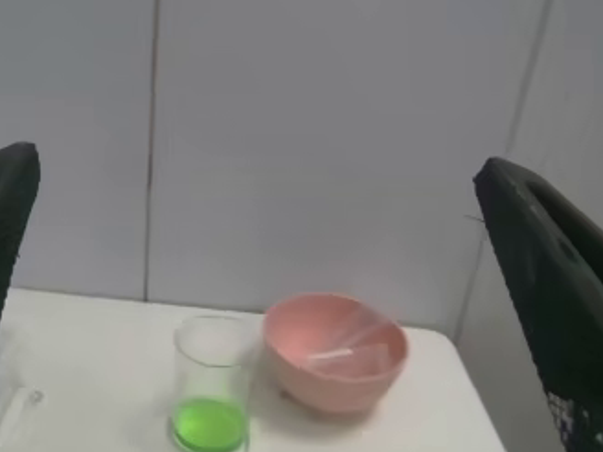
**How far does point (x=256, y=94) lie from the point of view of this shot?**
0.653 m

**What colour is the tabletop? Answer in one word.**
White

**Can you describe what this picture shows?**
Two dark gripper fingers frame a white table holding a pink bowl with something clear inside and a transparent cup with green liquid at the bottom, in front of a pale panelled wall.

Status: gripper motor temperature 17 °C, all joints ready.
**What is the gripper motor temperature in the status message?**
The gripper motor temperature is 17 °C.

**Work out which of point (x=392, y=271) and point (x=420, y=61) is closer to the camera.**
point (x=420, y=61)

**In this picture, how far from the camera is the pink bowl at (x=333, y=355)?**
0.684 m

